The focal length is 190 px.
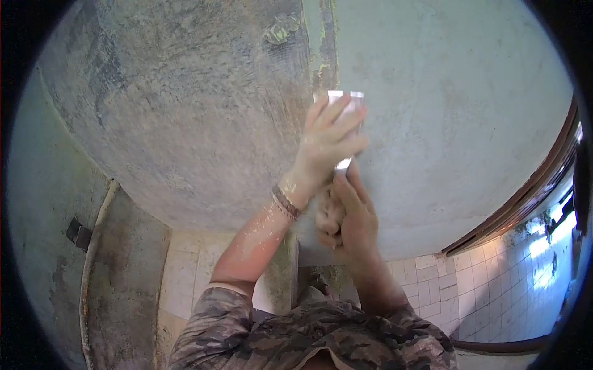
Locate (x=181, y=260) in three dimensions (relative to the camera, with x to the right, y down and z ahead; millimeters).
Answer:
(-511, 323, 677)

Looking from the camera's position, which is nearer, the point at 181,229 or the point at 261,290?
the point at 261,290

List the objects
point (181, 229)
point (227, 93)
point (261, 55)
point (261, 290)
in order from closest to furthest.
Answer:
1. point (261, 55)
2. point (227, 93)
3. point (261, 290)
4. point (181, 229)

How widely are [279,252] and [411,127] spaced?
23.49 inches

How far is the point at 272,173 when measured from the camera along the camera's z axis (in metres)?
0.395

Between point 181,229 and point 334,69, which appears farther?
point 181,229

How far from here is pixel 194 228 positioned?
0.724m

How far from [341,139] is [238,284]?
0.890ft

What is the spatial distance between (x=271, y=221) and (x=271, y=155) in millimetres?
132

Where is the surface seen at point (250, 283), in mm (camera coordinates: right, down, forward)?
(-83, 169, 296)

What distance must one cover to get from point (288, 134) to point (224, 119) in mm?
110

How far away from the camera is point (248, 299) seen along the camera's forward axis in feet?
0.818

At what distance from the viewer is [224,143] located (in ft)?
1.073

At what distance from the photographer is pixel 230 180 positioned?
0.420 meters

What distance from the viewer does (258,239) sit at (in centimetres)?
28.2

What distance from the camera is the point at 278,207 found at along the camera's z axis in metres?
0.281

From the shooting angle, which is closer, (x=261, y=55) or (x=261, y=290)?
(x=261, y=55)

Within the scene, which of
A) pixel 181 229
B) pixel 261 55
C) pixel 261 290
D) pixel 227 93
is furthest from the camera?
pixel 181 229

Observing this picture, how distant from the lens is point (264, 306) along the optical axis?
0.557 meters

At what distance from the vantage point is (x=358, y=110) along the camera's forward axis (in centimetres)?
23.2

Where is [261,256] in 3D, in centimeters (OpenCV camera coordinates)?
(-5.7, 10.9, 28.3)

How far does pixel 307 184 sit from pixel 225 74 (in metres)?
0.198

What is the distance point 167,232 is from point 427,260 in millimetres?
1773
